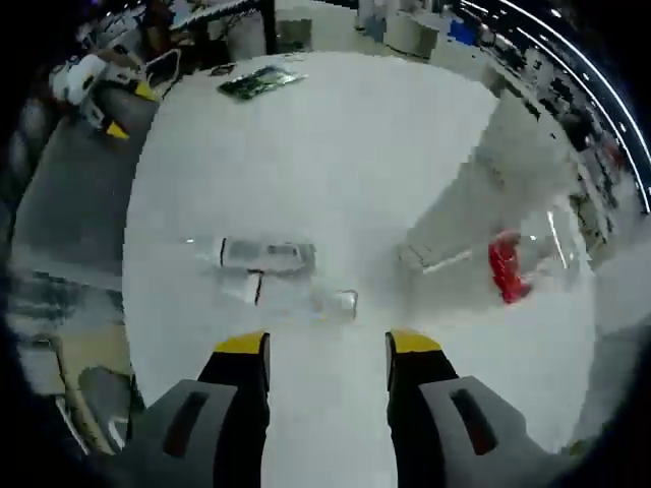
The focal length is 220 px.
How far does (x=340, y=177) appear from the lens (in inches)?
9.67

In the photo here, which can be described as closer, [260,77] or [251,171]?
[251,171]

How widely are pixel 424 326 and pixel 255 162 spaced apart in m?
0.268

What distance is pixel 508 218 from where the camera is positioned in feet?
0.306

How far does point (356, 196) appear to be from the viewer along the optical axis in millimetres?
238

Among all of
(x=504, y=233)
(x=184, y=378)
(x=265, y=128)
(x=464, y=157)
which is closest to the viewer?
(x=504, y=233)

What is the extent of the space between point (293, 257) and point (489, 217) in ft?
0.487

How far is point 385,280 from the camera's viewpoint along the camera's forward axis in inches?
8.09

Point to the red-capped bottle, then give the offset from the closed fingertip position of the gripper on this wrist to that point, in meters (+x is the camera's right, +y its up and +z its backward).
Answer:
[505, 266], offset (0.088, 0.040, 0.038)

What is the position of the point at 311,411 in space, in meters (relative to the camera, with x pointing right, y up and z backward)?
(-0.014, -0.158, -0.152)

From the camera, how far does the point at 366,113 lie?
12.06 inches

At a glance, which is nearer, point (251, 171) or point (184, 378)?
point (184, 378)

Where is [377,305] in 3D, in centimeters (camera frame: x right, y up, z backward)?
(4.8, -6.3, -19.6)

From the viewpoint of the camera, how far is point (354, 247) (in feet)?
0.704

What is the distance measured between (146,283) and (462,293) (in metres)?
0.356

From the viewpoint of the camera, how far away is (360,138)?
0.908 ft

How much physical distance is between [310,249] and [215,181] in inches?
5.87

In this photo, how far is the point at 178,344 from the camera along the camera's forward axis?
156 mm
